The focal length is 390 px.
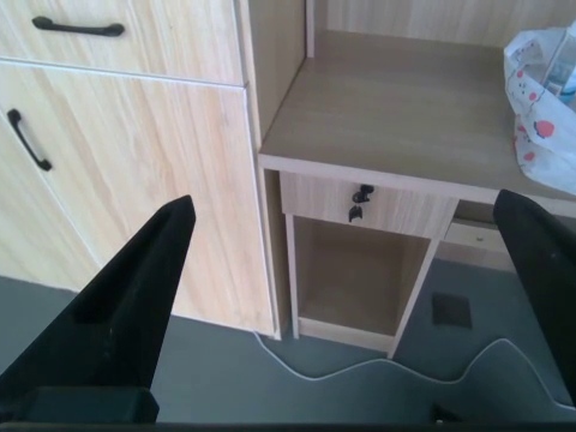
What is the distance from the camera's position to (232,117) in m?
0.580

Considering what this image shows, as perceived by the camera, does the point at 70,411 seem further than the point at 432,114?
No

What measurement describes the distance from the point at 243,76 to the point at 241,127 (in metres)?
0.081

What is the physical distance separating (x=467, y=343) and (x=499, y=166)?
2.214ft

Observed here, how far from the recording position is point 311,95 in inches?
28.47

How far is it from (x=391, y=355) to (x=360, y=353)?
0.284ft

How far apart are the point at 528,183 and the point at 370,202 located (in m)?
0.235

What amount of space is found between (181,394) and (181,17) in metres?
0.904

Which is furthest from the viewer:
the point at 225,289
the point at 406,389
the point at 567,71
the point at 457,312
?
the point at 457,312

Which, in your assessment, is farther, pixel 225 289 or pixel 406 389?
pixel 406 389

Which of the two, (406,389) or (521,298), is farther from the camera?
(521,298)

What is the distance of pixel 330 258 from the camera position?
3.725ft

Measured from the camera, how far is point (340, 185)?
0.630 m

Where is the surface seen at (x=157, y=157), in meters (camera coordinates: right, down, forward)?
(-0.215, -0.096, 0.671)

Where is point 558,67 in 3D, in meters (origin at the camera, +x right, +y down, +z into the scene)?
(0.424, -0.232, 0.602)

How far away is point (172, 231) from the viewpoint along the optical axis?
0.116 metres

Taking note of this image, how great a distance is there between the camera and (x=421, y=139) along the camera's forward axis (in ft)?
2.090

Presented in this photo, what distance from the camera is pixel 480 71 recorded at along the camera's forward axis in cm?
76.8

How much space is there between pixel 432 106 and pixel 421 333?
679mm

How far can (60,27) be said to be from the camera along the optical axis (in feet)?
1.728

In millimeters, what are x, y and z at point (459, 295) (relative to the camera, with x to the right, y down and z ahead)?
(517, 241, 1164)

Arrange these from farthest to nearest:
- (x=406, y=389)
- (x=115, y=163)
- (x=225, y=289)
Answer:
(x=406, y=389)
(x=225, y=289)
(x=115, y=163)

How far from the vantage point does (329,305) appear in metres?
1.051
